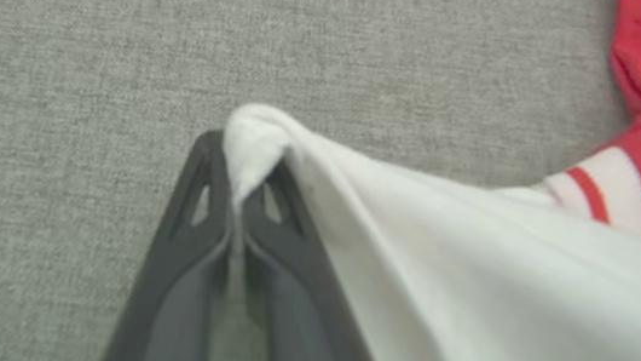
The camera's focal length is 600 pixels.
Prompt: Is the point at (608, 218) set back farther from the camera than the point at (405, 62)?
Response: no

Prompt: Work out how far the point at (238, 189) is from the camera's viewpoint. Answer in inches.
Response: ~3.5 inches

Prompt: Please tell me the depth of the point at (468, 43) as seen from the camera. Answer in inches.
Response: ~6.1 inches

